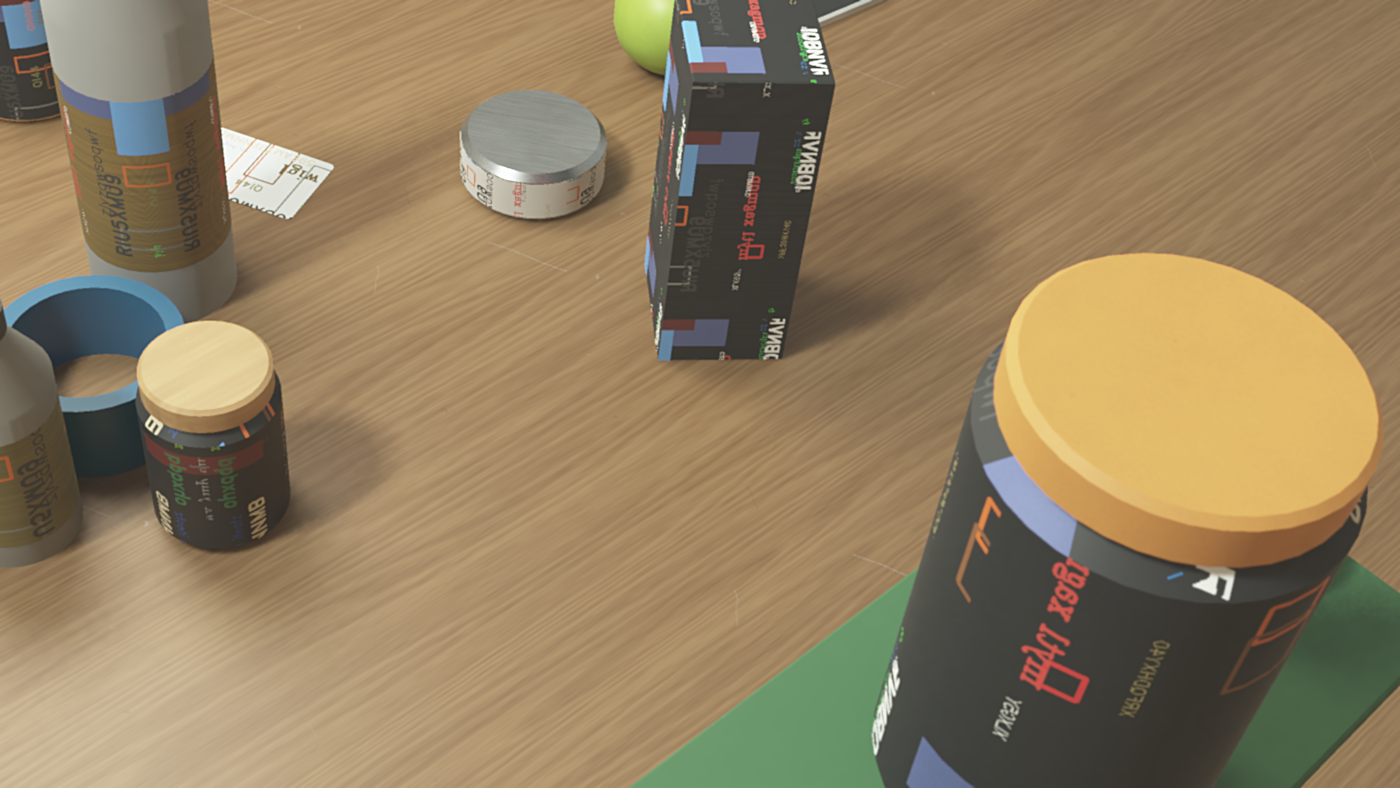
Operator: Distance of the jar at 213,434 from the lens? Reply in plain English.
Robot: The distance from the camera to the jar at 213,434 is 82.1 centimeters.
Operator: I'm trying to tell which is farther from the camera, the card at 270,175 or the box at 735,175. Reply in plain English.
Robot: Out of the card at 270,175 and the box at 735,175, the one further from the camera is the card.
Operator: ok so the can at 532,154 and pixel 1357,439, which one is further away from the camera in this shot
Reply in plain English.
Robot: Comparing pixel 1357,439 and the can at 532,154, the more distant object is the can at 532,154.
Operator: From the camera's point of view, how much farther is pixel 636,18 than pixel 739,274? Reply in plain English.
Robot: The extra depth of pixel 636,18 over pixel 739,274 is 17.4 centimeters.
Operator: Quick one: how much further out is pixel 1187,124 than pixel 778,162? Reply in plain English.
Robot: Pixel 1187,124 is more remote from the camera than pixel 778,162 by 29.3 centimeters.
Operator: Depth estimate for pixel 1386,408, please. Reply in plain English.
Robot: Pixel 1386,408 is at a depth of 103.2 centimeters.
